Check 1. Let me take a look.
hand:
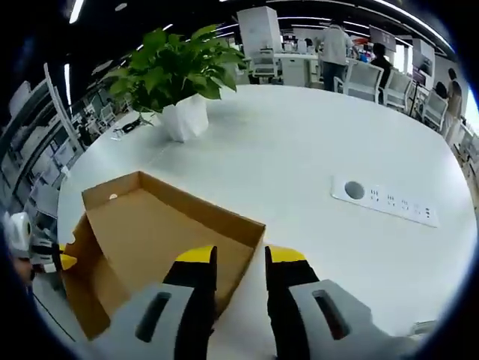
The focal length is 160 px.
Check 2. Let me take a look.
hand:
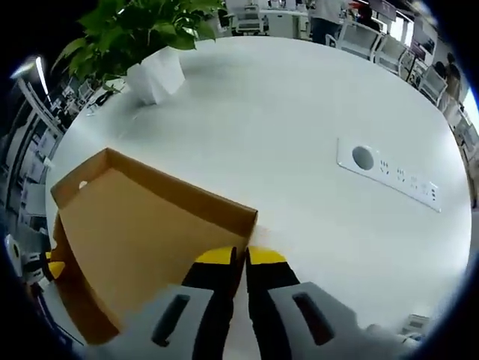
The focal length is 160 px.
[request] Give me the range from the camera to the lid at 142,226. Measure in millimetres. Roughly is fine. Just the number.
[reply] 168
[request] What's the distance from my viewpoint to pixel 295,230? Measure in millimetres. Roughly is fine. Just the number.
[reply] 165
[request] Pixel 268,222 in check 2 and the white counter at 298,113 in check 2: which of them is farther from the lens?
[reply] white counter at 298,113 in check 2
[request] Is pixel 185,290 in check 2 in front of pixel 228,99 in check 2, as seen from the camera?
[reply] Yes.
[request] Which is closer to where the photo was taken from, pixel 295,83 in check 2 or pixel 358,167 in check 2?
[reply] pixel 358,167 in check 2
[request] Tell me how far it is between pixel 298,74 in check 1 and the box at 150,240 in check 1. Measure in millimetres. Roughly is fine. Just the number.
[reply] 3052
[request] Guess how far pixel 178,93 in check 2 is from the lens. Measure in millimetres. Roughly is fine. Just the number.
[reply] 330
